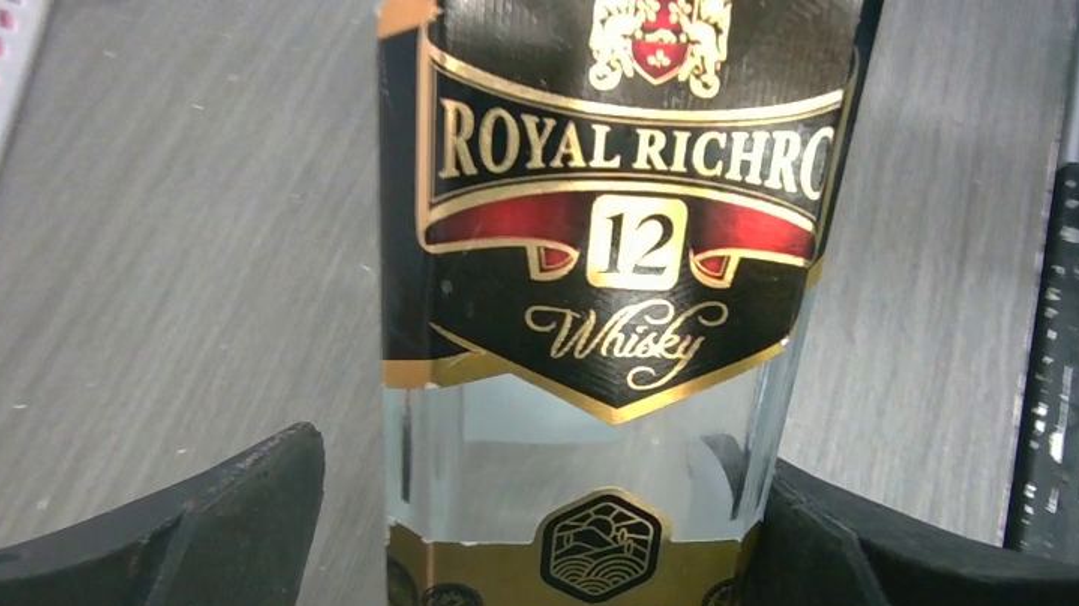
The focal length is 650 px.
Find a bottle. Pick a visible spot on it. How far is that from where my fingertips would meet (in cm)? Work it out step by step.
Where the fingertips would meet: at (511, 442), depth ≈ 14.9 cm
Bottle: at (617, 131), depth ≈ 7.2 cm
Forward = object depth - fingertip depth = 7.2 - 14.9 = -7.7 cm
Right of the fingertips ≈ 1.3 cm
Down from the fingertips ≈ -4.4 cm
Total distance = √(forward² + right² + down²) = √((-7.7)² + 1.3² + (-4.4)²) = 9.0 cm
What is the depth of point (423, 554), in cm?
9.2
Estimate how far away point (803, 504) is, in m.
0.098
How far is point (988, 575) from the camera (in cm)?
6.5
